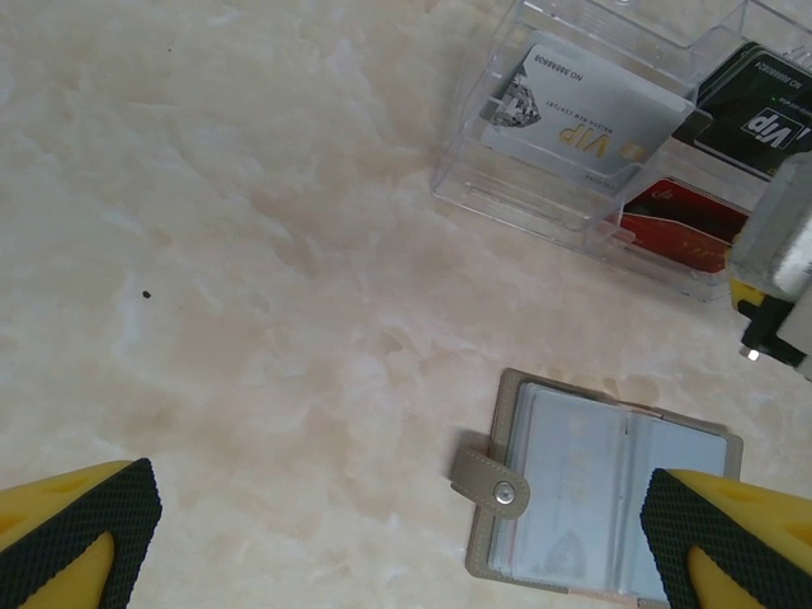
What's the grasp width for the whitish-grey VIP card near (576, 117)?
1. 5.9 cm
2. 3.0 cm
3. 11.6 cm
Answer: 1
